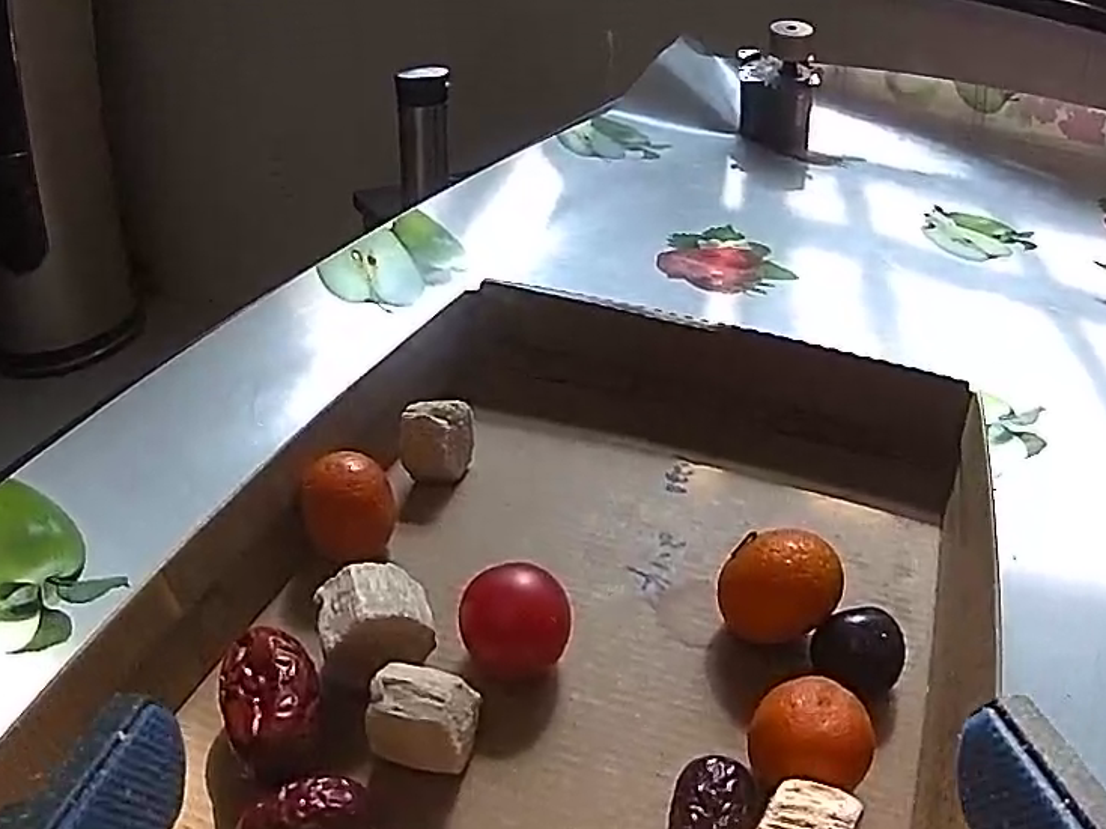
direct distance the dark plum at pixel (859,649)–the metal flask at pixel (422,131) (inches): 43.0
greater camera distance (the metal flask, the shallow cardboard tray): metal flask
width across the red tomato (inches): 1.2
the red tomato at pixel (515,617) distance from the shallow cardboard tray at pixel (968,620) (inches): 4.9
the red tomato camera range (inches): 9.1
